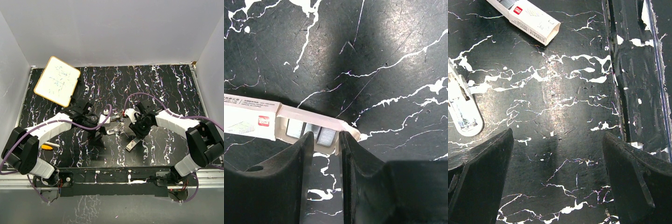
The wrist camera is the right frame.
(1) If the end effector travels 10 cm straight along where it's pointed, does it stop short of the white stapler near x=448, y=86?
Solution: No
(2) How much left-right adjustment before the fingers are lined up with the white stapler near x=448, y=86?
Solution: My estimate is 11.3 cm left.
